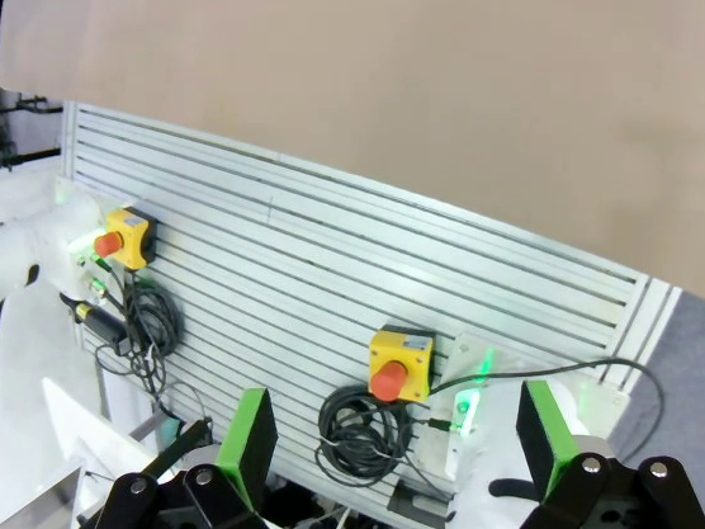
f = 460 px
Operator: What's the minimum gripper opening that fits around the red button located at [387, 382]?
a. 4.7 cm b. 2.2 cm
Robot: a. 4.7 cm
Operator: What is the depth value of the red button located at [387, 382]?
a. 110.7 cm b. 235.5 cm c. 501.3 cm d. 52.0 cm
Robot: d. 52.0 cm
